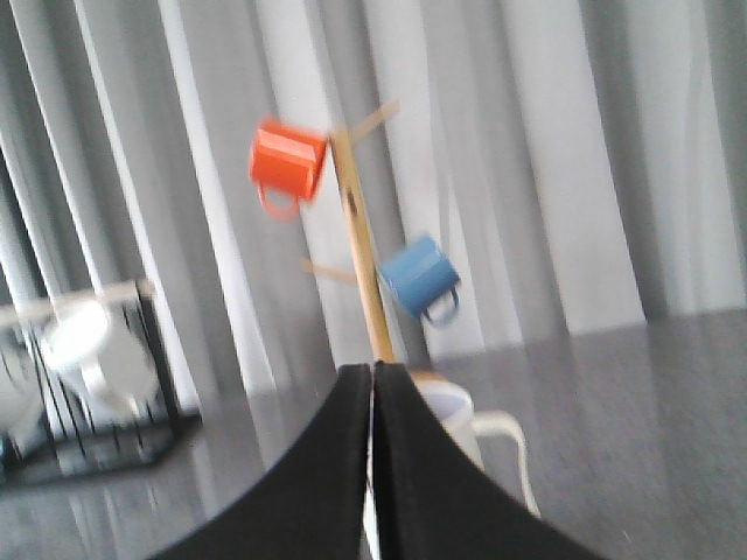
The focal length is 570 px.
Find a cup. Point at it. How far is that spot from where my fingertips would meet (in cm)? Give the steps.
Where the fingertips would meet: pixel (381, 423), depth ≈ 11.7 cm
Cup: pixel (286, 156), depth ≈ 59.1 cm
Forward = object depth − fingertip depth = 59.1 − 11.7 = 47.4 cm
Right of the fingertips ≈ -9.5 cm
Down from the fingertips ≈ -14.7 cm
Distance = √(forward² + right² + down²) = √(47.4² + (-9.5)² + (-14.7)²) = 50.5 cm
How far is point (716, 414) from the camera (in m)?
0.46
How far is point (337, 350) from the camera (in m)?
0.84
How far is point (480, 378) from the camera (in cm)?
65.7
